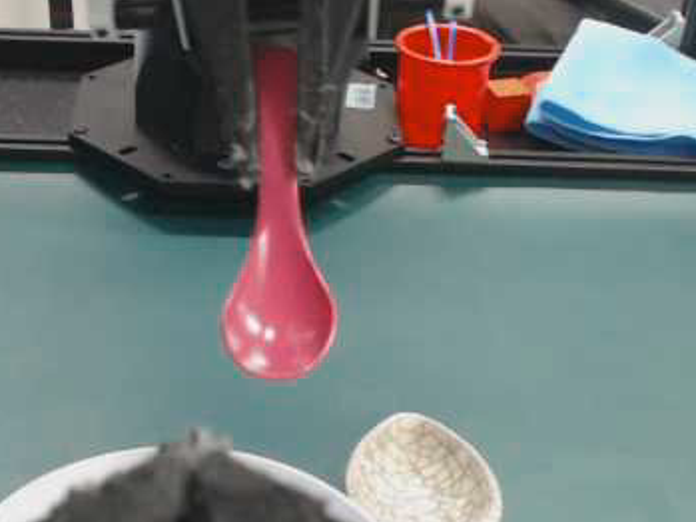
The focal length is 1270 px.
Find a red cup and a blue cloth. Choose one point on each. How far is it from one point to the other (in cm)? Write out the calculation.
Red cup: pixel (445, 78), depth ≈ 79.4 cm
Blue cloth: pixel (657, 90), depth ≈ 85.2 cm
Offset across the image ≈ 15.5 cm
Depth offset = 85.2 − 79.4 = 5.8 cm
Total distance = √(offset across the image² + depth offset²) = √(15.5² + 5.8²) = 16.5 cm
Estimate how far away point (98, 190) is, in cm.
76.1
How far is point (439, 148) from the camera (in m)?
0.816
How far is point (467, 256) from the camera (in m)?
0.709
